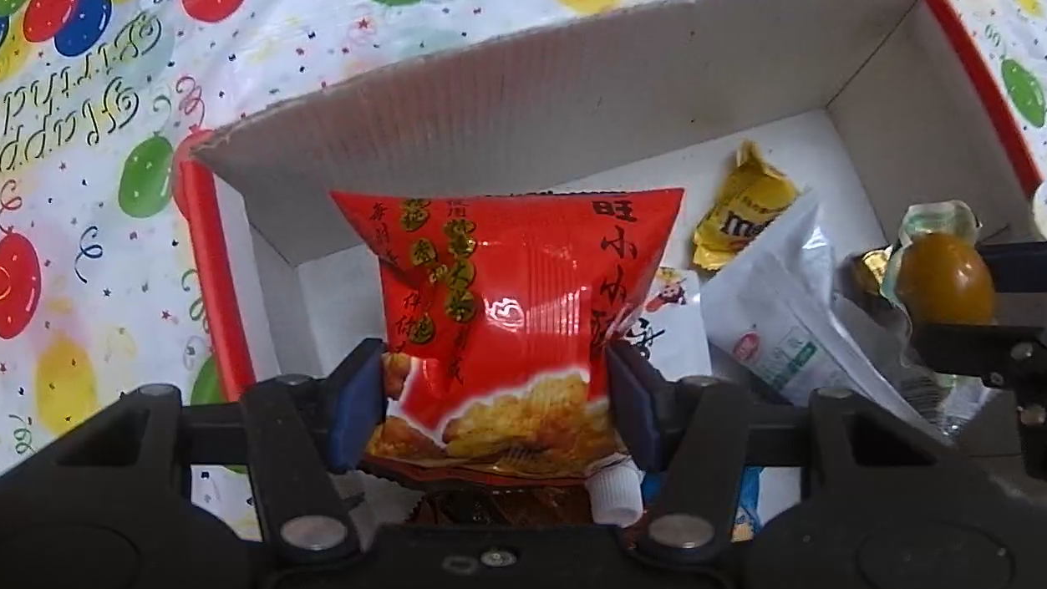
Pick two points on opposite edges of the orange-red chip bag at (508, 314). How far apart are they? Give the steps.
Physical size: about 6.6 cm
Endpoints: (507, 197), (511, 476)
Size in pixels = sqrt((511 - 507)^2 + (476 - 197)^2) = 279 px
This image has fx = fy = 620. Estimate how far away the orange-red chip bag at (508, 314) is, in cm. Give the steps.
Depth = focal length * physical size / size in pixels = 620 * 6.6 / 279 = 14.7 cm
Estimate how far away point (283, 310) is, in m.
0.201
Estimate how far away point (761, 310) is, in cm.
21.9
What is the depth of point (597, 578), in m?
0.054
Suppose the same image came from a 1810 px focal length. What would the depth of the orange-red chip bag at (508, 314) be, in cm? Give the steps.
Depth = focal length * physical size / size in pixels = 1810 * 6.6 / 279 = 42.8 cm
